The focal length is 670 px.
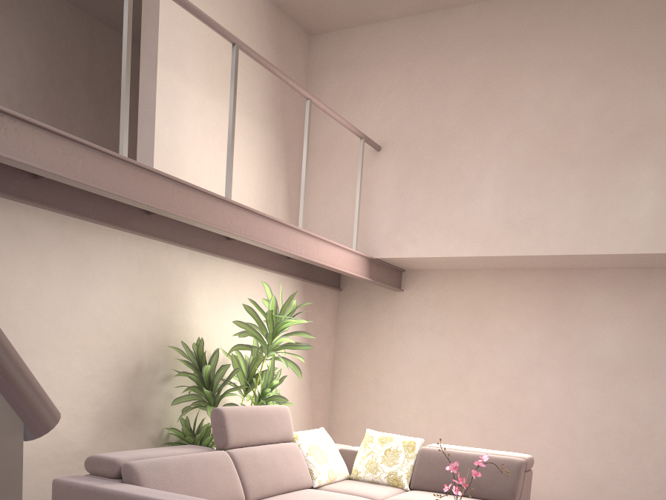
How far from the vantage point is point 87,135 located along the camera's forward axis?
6.81 meters

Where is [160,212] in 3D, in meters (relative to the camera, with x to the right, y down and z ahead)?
(-0.96, -0.19, 3.96)

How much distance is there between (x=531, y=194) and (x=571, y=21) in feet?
4.22

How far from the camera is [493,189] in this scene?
5840 millimetres

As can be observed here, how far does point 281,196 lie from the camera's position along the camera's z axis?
6480 mm

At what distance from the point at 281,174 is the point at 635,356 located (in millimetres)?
3494

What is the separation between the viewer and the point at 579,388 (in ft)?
19.0

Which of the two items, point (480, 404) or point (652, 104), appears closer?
point (652, 104)

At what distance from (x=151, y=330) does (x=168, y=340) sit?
0.18 metres

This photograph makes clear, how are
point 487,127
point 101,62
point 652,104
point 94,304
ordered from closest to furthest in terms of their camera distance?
point 94,304
point 652,104
point 487,127
point 101,62

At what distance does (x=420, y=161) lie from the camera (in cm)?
621

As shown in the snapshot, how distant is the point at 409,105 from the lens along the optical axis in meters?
6.36

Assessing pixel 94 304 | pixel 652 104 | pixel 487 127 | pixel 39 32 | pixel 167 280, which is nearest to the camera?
pixel 94 304

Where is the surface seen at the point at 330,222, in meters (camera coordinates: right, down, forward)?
(-0.02, -0.23, 6.55)

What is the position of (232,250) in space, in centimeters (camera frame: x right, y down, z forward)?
(-80, 1, 563)

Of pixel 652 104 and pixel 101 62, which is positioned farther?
pixel 101 62

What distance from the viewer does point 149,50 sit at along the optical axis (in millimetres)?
5248

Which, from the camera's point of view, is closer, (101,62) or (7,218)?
(7,218)

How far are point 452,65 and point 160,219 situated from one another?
9.38 ft

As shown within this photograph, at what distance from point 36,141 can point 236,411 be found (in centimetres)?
182

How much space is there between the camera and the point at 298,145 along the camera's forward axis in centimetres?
675

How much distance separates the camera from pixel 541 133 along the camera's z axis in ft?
18.8

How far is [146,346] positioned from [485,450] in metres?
2.55
